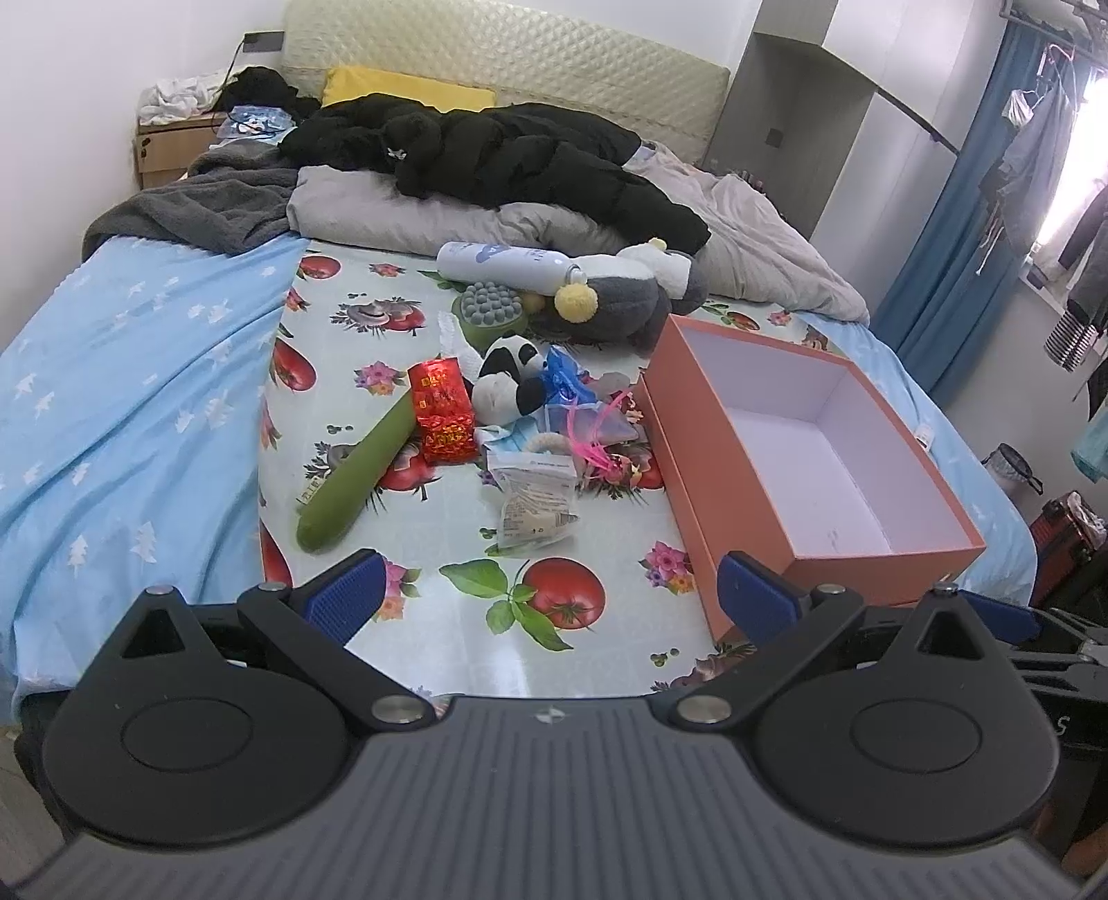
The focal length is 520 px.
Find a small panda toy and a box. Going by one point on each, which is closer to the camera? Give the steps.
Small panda toy: pixel (510, 388), depth ≈ 51.2 cm
Box: pixel (787, 460), depth ≈ 62.4 cm
Depths: 51.2 < 62.4
Closer: small panda toy
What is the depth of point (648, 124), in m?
1.89
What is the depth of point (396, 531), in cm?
41.1
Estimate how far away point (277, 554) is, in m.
0.33
